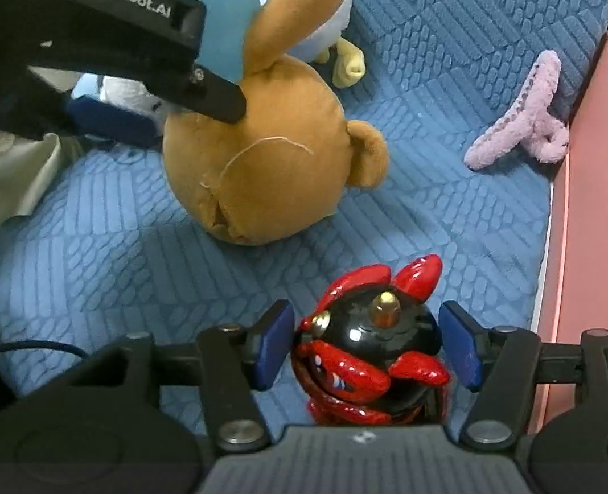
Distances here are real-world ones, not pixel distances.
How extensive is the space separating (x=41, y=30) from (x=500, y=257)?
27.1cm

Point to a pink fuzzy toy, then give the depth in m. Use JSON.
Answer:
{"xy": [519, 125], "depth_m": 0.267}

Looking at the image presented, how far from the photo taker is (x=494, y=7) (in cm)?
25.4

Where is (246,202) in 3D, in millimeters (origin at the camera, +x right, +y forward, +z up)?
(-28, 200, 21)

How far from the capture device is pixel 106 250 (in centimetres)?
25.7

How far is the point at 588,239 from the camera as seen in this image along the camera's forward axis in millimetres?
182

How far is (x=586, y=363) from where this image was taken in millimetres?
69

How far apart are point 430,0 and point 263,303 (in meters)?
0.263

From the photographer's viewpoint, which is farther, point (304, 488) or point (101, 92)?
point (101, 92)

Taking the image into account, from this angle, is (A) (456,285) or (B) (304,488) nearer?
(B) (304,488)

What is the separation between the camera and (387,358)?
0.113 metres

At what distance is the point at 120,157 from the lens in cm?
31.4

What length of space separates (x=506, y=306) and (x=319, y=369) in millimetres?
161

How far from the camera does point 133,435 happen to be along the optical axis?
57 millimetres

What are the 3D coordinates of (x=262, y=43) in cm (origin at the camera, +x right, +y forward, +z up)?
(-2.1, 17.1, 9.1)

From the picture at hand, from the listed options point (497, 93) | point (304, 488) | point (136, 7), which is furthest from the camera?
point (497, 93)

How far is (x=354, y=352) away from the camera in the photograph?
0.114 meters

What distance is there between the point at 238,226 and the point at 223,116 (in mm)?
57

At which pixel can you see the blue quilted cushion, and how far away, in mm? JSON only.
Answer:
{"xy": [445, 0], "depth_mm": 273}
